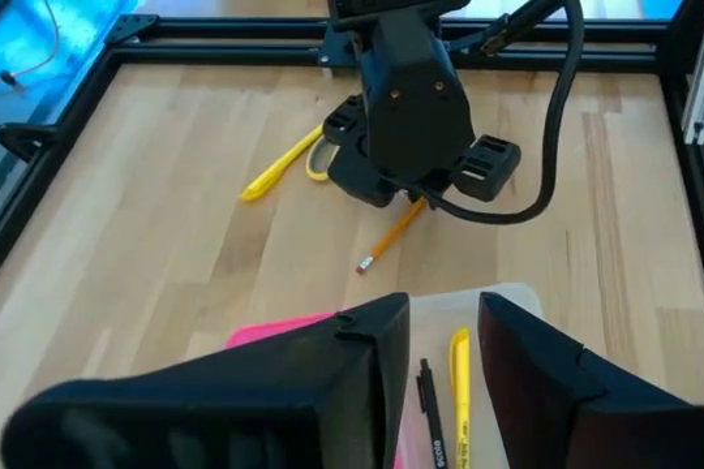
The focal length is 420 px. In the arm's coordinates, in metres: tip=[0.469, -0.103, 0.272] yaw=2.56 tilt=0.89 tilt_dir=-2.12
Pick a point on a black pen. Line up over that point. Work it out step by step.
Black pen: pixel (430, 412)
Spot straight below the gripper: (419, 433)
Offset right in the picture ≈ 0.010 m
Offset up in the picture ≈ 0.015 m
Picture right, in the arm's axes = (cos(yaw), sin(yaw)) = (cos(2.56), sin(2.56)) = (-0.836, 0.549)
Picture up, in the arm's axes = (-sin(yaw), cos(yaw)) = (-0.549, -0.836)
Move = offset right × picture right + offset up × picture up = 0.010 × (-0.836, 0.549) + 0.015 × (-0.549, -0.836) = (-0.017, -0.007) m
New position = tip + move = (0.469, -0.103) + (-0.017, -0.007) = (0.452, -0.110) m
Length of the move = √((-0.017)² + (-0.007)²) = 0.018 m
Lined up before the move (within 0.02 m)? 0.018 < 0.02, so yes
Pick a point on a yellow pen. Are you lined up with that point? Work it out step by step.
Yellow pen: pixel (460, 392)
Spot straight below the gripper: (419, 433)
Offset right in the picture ≈ 0.035 m
Offset up in the picture ≈ 0.029 m
Picture right, in the arm's axes = (cos(yaw), sin(yaw)) = (cos(2.56), sin(2.56)) = (-0.836, 0.549)
Picture up, in the arm's axes = (-sin(yaw), cos(yaw)) = (-0.549, -0.836)
Move = offset right × picture right + offset up × picture up = 0.035 × (-0.836, 0.549) + 0.029 × (-0.549, -0.836) = (-0.045, -0.005) m
New position = tip + move = (0.469, -0.103) + (-0.045, -0.005) = (0.424, -0.108) m
Length of the move = √((-0.045)² + (-0.005)²) = 0.045 m
Lined up (within 0.02 m)? 0.045 ≥ 0.02, so no
